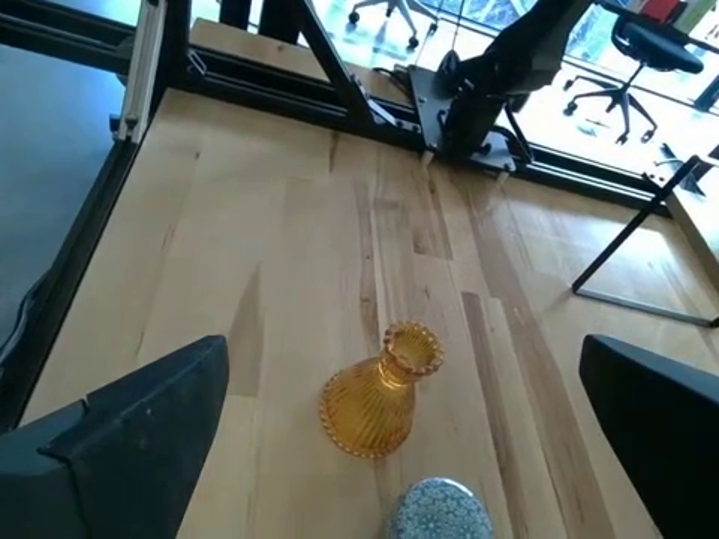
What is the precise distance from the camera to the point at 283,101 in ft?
1.854

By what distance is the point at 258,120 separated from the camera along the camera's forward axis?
0.552 m

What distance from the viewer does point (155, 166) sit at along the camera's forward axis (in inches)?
17.84

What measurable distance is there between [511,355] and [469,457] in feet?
0.379

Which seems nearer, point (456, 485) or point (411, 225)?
point (456, 485)

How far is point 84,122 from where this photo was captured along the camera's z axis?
5.097 ft

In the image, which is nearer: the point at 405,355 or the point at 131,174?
the point at 405,355

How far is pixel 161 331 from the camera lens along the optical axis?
0.348 m

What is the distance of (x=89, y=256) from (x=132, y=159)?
4.96 inches

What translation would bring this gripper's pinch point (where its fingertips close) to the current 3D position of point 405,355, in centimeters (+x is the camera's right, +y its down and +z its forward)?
(1.6, 3.4, 19.0)

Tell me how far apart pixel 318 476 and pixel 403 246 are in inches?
9.72

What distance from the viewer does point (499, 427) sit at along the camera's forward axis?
382 millimetres

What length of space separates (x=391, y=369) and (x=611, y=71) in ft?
12.203

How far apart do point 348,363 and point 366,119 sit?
0.325m

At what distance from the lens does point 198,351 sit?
0.095m

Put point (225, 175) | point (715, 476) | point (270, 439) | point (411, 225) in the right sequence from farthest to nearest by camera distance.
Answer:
1. point (411, 225)
2. point (225, 175)
3. point (270, 439)
4. point (715, 476)

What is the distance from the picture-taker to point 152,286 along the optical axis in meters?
0.369

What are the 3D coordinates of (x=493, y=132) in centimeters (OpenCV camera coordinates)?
(18.3, -18.7, 65.7)

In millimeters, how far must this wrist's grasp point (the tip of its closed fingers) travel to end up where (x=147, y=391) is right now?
56

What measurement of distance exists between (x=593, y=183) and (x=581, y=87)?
309.3cm

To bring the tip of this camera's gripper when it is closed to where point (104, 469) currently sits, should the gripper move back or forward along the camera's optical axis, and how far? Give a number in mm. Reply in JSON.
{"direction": "back", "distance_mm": 45}

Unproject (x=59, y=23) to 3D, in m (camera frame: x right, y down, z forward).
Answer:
(-0.330, -0.271, 0.534)

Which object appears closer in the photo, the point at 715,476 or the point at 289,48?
the point at 715,476

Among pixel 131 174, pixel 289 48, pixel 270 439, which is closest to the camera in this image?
pixel 270 439

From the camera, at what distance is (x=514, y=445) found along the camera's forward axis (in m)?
0.376

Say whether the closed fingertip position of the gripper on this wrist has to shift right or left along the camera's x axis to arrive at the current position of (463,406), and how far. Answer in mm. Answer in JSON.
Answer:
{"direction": "right", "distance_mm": 71}

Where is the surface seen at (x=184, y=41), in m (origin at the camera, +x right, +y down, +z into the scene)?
(-0.183, -0.240, 0.509)
